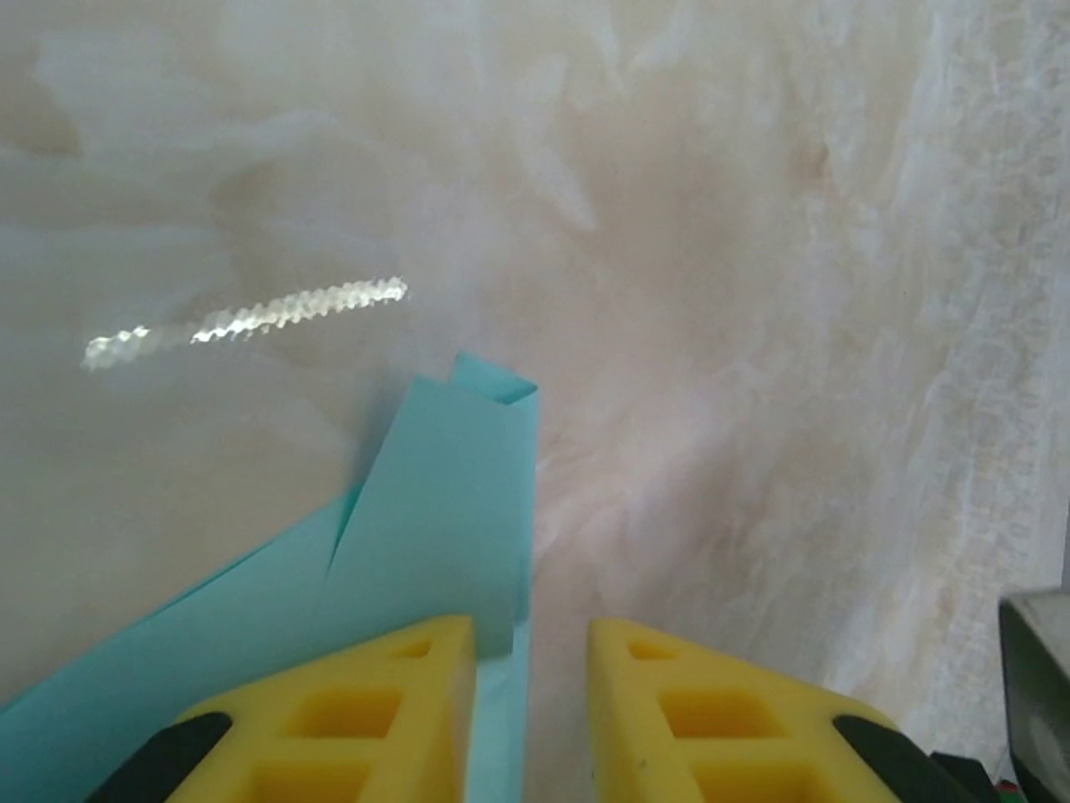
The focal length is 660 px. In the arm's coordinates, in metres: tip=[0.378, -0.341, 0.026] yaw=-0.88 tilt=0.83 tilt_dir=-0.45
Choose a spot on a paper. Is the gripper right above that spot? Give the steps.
Paper: at (432, 542)
Going straight down, the gripper lands at: (502, 633)
Error right in the picture ≈ -0.011 m
Error up in the picture ≈ 0.016 m
Picture right, in the arm's axes = (cos(yaw), sin(yaw)) = (cos(-0.88), sin(-0.88)) = (0.637, -0.771)
Picture up, in the arm's axes = (-sin(yaw), cos(yaw)) = (0.771, 0.637)
Move = error right × picture right + error up × picture up = -0.011 × (0.637, -0.771) + 0.016 × (0.771, 0.637) = (0.005, 0.019) m
New position = tip + move = (0.378, -0.341) + (0.005, 0.019) = (0.383, -0.322) m
Length of the move = √(0.005² + 0.019²) = 0.01965 m
Lined up (within 0.02 m)? 0.01965 < 0.02, so yes
